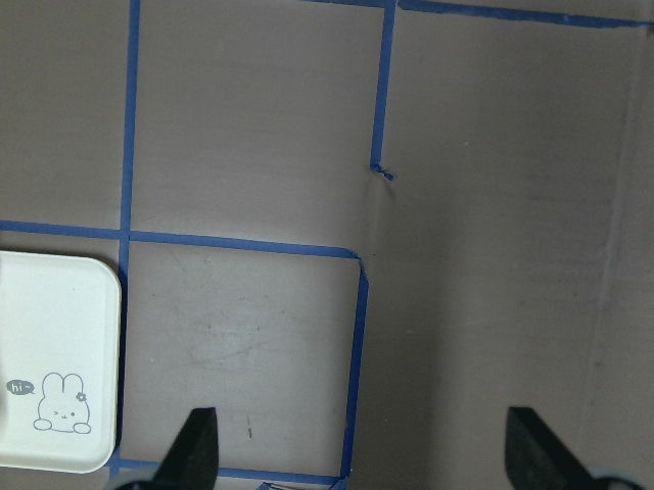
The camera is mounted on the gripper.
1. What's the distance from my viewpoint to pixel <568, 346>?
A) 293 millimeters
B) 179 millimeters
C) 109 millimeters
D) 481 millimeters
D
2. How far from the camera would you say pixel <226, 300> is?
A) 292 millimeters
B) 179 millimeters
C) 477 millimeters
C
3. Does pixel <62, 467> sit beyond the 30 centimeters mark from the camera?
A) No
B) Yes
B
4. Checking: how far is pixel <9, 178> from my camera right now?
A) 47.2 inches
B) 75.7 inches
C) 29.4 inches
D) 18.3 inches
D
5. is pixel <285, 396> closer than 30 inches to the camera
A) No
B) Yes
B
